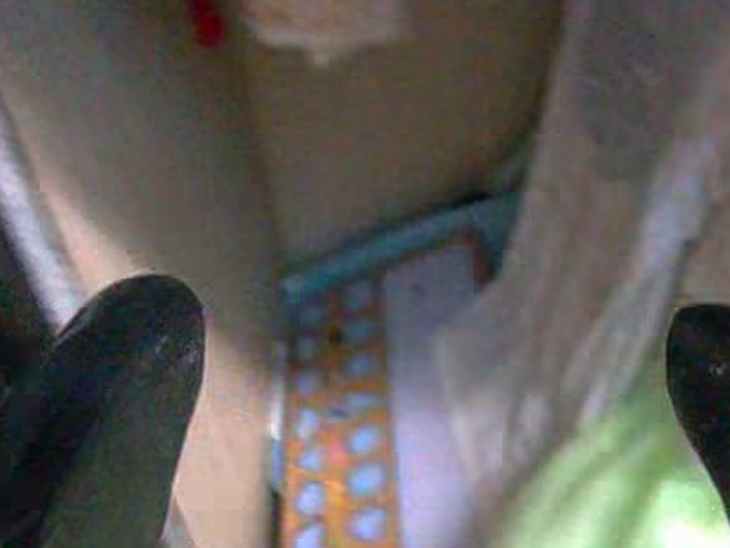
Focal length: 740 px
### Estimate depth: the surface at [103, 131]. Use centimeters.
It's about 38 cm away.

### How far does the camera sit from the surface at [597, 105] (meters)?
I'd estimate 0.43 m.

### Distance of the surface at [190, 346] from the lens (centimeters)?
Roughly 10 cm from the viewpoint.

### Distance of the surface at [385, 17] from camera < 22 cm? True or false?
False.

